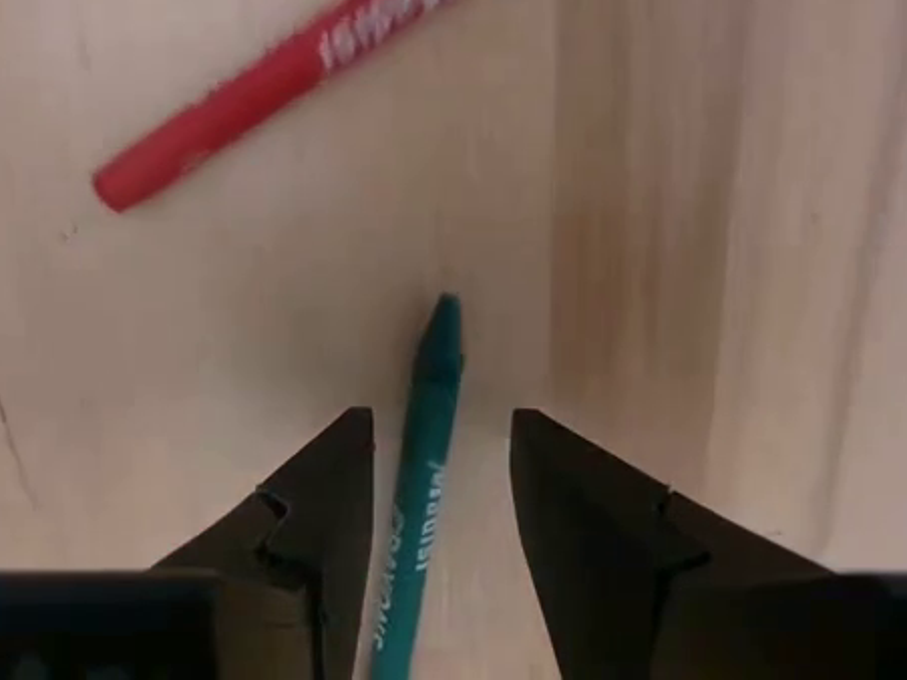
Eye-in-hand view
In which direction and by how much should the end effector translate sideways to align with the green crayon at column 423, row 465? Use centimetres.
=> Left: 0.4 cm.
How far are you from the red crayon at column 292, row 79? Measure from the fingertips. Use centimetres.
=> Around 6.1 cm.
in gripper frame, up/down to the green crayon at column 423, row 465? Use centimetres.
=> Down: 0.7 cm.
